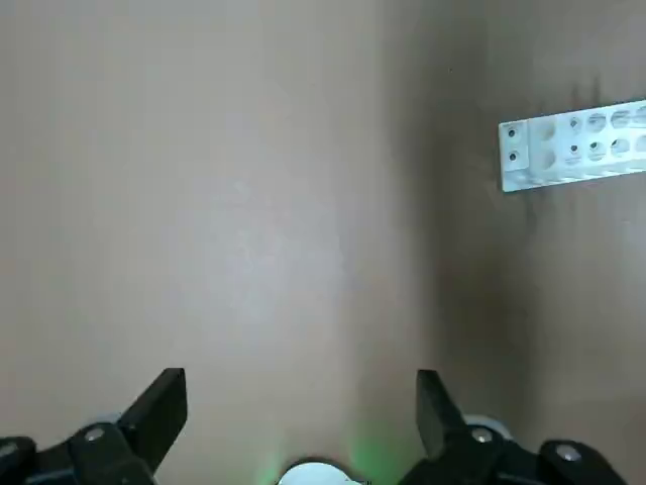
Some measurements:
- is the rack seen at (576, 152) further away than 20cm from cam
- Yes
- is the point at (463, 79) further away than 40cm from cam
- Yes
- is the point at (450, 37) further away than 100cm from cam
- No
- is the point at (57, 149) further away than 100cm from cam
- No
